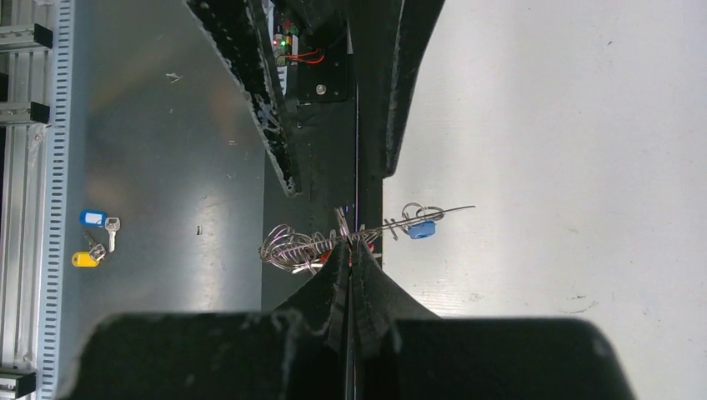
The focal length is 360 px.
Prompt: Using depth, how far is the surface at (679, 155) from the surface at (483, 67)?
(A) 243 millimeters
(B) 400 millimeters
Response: (A) 243 millimeters

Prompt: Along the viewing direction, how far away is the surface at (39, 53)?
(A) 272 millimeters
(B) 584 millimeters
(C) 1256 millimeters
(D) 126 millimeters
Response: (B) 584 millimeters

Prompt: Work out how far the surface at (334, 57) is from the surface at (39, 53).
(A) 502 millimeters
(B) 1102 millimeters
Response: (A) 502 millimeters

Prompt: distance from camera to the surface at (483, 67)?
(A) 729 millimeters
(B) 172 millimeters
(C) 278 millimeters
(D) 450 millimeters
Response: (D) 450 millimeters

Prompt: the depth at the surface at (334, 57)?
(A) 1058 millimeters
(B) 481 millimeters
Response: (B) 481 millimeters

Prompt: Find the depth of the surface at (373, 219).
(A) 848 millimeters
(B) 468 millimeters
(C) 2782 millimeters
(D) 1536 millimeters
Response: (B) 468 millimeters

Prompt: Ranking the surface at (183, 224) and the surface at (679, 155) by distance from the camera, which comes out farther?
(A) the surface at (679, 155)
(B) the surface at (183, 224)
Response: (B) the surface at (183, 224)

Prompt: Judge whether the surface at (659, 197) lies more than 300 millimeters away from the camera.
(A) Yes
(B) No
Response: (A) Yes

